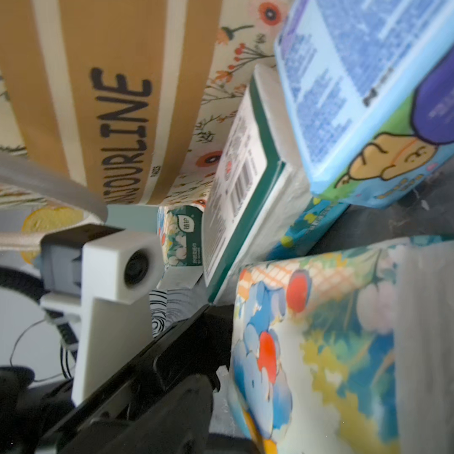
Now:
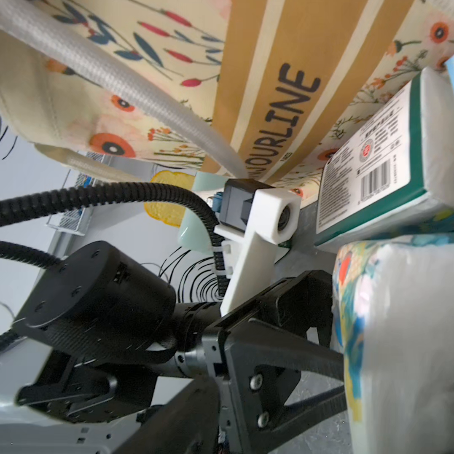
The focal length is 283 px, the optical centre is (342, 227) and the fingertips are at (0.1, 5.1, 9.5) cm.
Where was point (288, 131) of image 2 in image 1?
[141, 144]
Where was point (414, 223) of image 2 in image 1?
[297, 217]
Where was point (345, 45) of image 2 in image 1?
[162, 39]
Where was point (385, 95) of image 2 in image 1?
[240, 88]
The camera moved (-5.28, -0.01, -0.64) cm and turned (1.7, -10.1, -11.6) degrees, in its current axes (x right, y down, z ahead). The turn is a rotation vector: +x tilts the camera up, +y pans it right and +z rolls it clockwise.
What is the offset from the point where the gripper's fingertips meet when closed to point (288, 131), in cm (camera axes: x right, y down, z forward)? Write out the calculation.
Same point in image 1: (141, 144)
Lens distortion: small
With the camera's turn undone = (141, 144) rotated by (-1.7, 10.1, 11.6) degrees = (227, 130)
Disparity in x = 227 - 288 = -61 px
Pixels from centre = 227 - 342 = -115 px
Depth = (focal length * move right - pixels from centre * move ahead) / disparity = (283 * (-5.28) - (-115) * (-0.64)) / (-61) = (-1494.24 - 73.6) / (-61) = -1567.84 / (-61) = 25.7 cm
Right of the camera: about -4.8 cm
Down from the camera: about -8.1 cm
Offset = (right, down, depth) - fingertips = (-4.8, -8.1, 25.7) - (0.1, 5.1, 9.5) = (-4.9, -13.2, 16.2) cm
Would the fingertips close on that exact spot? no
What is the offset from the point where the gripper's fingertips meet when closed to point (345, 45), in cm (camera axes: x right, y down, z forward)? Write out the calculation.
Same point in image 1: (162, 39)
Lens distortion: small
With the camera's turn undone = (162, 39) rotated by (-1.7, 10.1, 11.6) degrees = (263, 40)
Disparity in x = 263 - 345 = -82 px
Pixels from centre = 263 - 342 = -79 px
Depth = (focal length * move right - pixels from centre * move ahead) / disparity = (283 * (-5.28) - (-79) * (-0.64)) / (-82) = (-1494.24 - 50.56) / (-82) = -1544.8 / (-82) = 18.8 cm
Right of the camera: about 0.2 cm
Down from the camera: about -11.3 cm
Offset = (right, down, depth) - fingertips = (0.2, -11.3, 18.8) - (0.1, 5.1, 9.5) = (0.1, -16.4, 9.3) cm
Would the fingertips close on that exact spot? no
